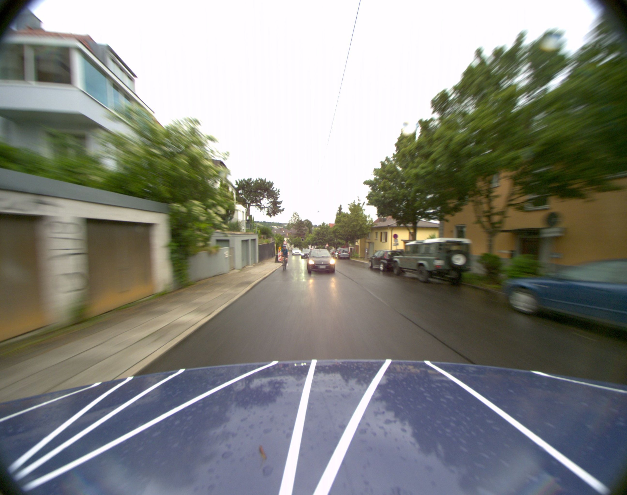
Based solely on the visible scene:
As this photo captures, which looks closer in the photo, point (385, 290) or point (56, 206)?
point (56, 206)

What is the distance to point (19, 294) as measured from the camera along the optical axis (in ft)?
11.9

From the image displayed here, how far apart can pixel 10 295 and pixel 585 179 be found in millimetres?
12562

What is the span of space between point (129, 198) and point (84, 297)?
3457 millimetres

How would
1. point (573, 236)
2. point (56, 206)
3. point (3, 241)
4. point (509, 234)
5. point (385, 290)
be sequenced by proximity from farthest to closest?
point (509, 234) > point (573, 236) > point (385, 290) > point (56, 206) > point (3, 241)

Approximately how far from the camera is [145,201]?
22.9ft

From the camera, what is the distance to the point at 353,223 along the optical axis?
31.3m

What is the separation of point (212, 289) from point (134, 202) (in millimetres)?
3788

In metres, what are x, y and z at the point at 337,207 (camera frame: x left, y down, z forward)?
(-6.67, -12.44, 64.29)

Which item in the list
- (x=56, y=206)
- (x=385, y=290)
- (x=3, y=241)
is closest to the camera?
(x=3, y=241)

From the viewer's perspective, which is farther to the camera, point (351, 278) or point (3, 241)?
point (351, 278)

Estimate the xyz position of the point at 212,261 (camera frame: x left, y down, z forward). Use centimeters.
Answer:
(504, 59, 1089)

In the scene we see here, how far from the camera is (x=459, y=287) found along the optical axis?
970 centimetres

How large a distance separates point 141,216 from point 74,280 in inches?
91.1

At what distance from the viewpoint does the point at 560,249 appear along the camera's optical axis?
32.7 feet

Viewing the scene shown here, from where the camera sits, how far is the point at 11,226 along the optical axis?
11.6ft

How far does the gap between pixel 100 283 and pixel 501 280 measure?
14.7m

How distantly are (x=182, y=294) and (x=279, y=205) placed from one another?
36750mm

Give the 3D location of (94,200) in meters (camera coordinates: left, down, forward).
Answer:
(4.74, -1.06, 4.73)

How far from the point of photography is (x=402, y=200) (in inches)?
559

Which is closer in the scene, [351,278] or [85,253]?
[85,253]

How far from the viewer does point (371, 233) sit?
38893 mm

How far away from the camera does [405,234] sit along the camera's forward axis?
3142 cm
